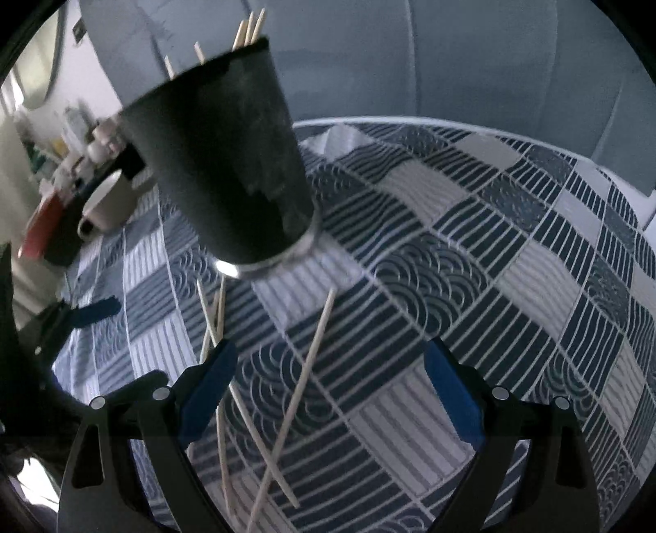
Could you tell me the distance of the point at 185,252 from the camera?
0.243 meters

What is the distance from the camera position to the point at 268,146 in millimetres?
134

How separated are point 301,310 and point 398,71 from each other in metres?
0.325

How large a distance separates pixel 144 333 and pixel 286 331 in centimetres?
15.2

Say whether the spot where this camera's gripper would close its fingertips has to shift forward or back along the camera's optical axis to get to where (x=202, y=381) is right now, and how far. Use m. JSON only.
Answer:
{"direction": "back", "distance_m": 0.051}

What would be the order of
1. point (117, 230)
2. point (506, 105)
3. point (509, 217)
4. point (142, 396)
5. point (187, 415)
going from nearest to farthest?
point (187, 415) → point (142, 396) → point (509, 217) → point (506, 105) → point (117, 230)

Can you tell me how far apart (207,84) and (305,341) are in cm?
16.7

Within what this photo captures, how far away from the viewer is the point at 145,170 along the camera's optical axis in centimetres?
43.2

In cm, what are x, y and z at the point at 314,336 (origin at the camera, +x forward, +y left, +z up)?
(16.8, 0.9, -4.3)

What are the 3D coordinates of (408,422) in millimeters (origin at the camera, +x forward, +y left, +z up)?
(128, -49, -91)

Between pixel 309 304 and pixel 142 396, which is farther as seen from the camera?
pixel 309 304

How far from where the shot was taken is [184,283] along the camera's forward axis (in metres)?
0.219

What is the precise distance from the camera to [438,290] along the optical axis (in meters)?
0.172

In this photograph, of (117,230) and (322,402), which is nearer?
(322,402)

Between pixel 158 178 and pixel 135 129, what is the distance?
4.2 centimetres

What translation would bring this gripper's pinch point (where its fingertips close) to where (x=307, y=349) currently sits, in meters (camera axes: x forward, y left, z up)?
(0.037, 0.015, -0.016)

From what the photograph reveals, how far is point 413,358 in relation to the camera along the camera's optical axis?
0.491 feet

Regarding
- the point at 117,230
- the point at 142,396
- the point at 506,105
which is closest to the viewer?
the point at 142,396

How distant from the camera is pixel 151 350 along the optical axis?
0.602ft

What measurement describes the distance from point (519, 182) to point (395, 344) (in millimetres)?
247

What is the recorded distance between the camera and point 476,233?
19.2cm

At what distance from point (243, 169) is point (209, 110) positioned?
0.140 feet

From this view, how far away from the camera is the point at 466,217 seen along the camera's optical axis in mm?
204

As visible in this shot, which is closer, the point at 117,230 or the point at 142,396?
the point at 142,396

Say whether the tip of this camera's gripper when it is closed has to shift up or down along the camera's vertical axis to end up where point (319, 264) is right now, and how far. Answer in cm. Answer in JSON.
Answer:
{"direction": "up", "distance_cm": 4.3}

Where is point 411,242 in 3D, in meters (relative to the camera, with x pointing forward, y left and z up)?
(0.199, -0.069, 0.025)

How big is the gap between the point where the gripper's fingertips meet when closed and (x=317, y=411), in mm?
53
